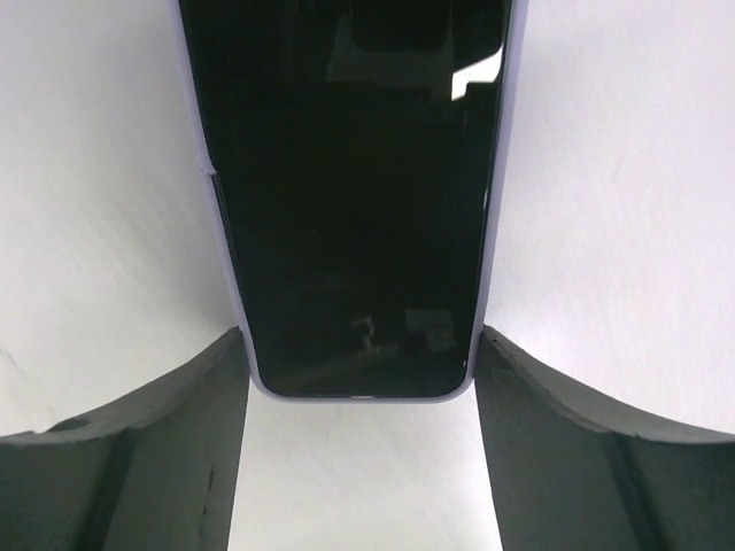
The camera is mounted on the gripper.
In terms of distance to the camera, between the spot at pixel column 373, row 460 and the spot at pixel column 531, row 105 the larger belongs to the spot at pixel column 373, row 460.
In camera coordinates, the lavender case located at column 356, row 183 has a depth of 11 cm.
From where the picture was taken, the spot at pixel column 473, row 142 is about 10 cm away.
